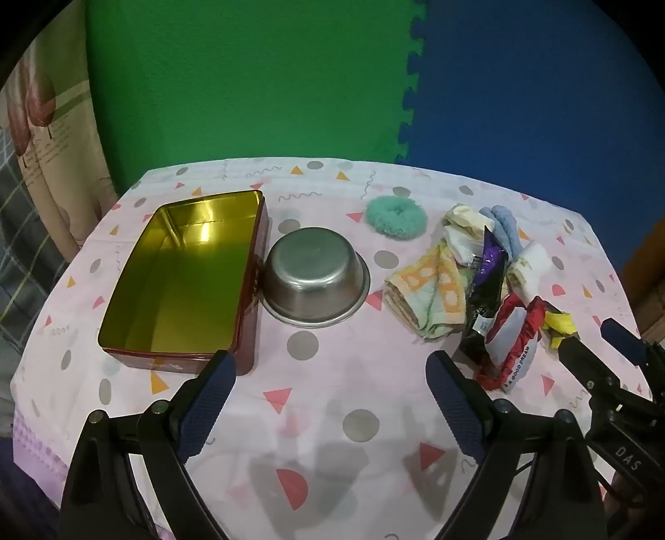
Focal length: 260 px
the depth at the open tin box near x=183, y=283? (in inches) Just the number.
Answer: 11
Is the distance from the camera to the point at x=347, y=114 smaller than the distance from the camera to the point at x=350, y=342?
Answer: no
How far would I have to move to get from the point at x=333, y=169 to the open tin box near x=183, y=283 in a straight line? (in inches) Just the number.
Answer: 13
So how far away from us is the point at x=227, y=282 in this picture? (in inches) Just the number.
Answer: 11
How far is the point at x=445, y=89 from where the picture was taken? (in inches) Just the number.
Answer: 13
